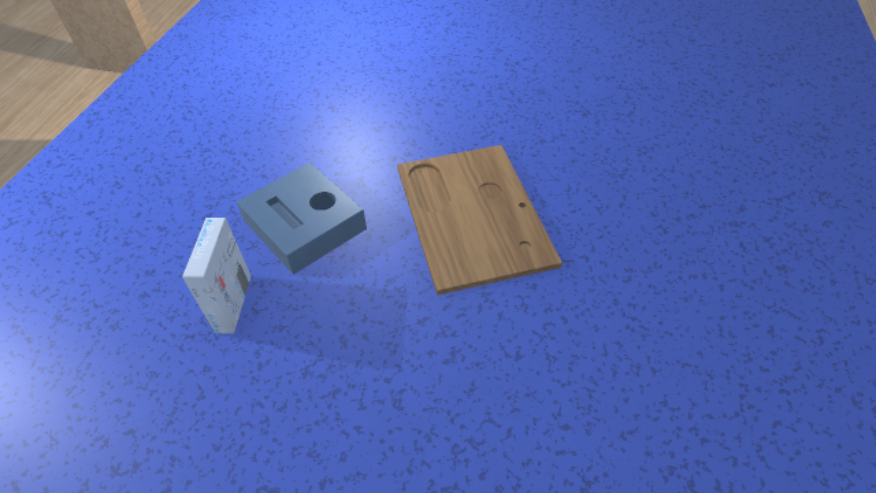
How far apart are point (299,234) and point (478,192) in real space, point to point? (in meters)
0.224 m
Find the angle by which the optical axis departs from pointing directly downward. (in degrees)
41°
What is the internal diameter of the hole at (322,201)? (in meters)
0.031 m
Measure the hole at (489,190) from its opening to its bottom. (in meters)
0.003 m
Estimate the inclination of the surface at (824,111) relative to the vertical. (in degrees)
90°
